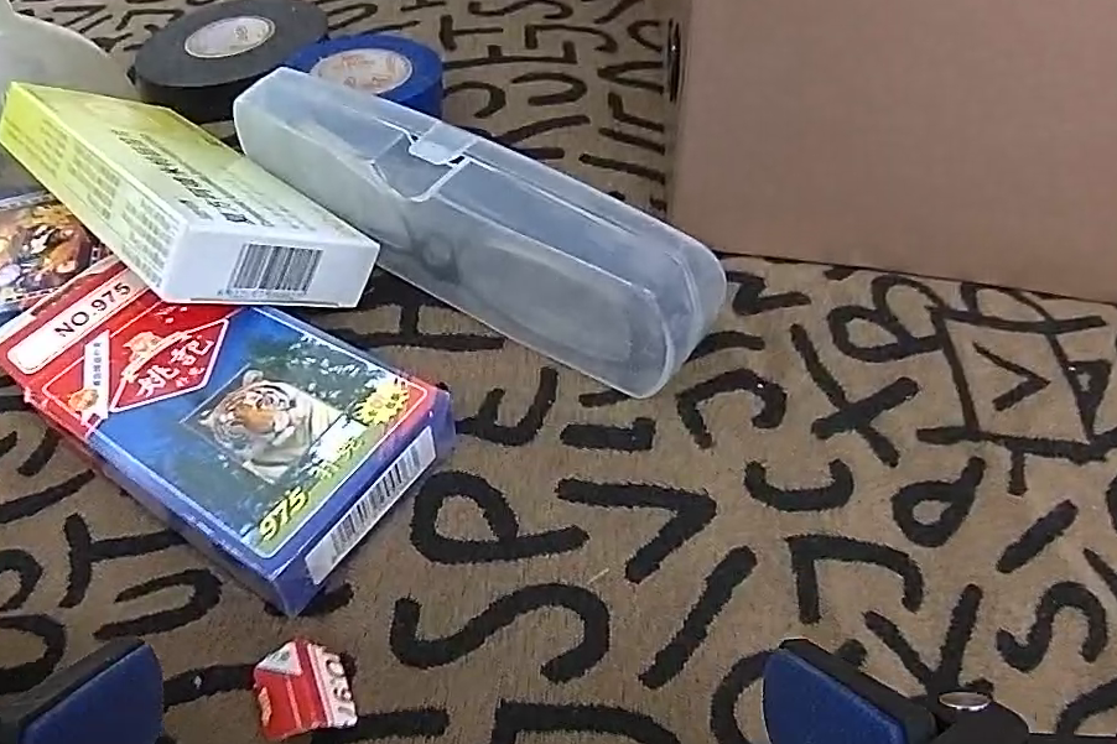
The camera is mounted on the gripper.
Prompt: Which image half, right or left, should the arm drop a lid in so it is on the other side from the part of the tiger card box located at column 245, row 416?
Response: right

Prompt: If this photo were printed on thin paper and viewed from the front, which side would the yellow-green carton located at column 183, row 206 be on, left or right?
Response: left

